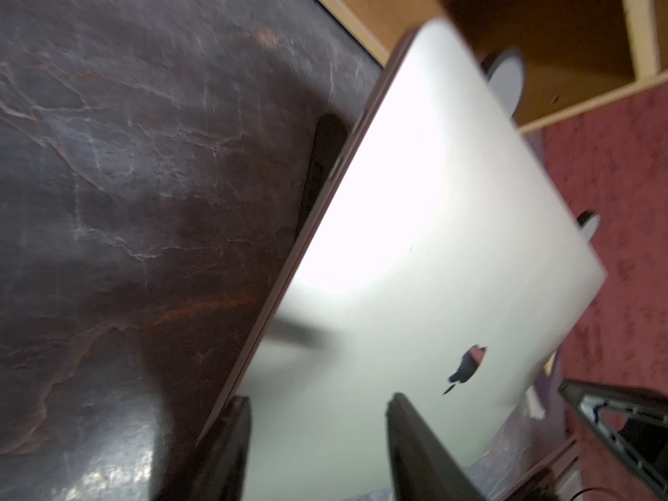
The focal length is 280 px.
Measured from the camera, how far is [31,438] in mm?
102

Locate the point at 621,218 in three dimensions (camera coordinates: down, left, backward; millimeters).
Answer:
(-64, -607, -632)

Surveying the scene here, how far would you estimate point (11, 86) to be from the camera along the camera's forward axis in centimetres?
10.7

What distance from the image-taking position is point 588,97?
289mm

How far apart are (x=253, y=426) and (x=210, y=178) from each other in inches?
4.79

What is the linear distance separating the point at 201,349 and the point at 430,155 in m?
0.14

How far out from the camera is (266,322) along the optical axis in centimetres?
9.6

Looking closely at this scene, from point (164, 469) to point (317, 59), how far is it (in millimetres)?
270

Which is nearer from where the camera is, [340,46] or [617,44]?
[340,46]

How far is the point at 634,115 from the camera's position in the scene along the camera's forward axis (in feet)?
2.11

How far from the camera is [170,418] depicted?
0.439ft

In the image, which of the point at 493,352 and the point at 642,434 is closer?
the point at 493,352

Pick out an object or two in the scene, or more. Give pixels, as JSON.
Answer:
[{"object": "black stand", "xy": [321, 173]}]

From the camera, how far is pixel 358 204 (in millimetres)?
96

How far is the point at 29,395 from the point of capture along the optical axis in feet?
0.34

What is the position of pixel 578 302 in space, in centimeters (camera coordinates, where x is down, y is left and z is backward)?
(4.2, -20.9, -25.4)

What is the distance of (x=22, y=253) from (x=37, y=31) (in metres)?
0.09

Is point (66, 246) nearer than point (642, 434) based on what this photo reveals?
Yes
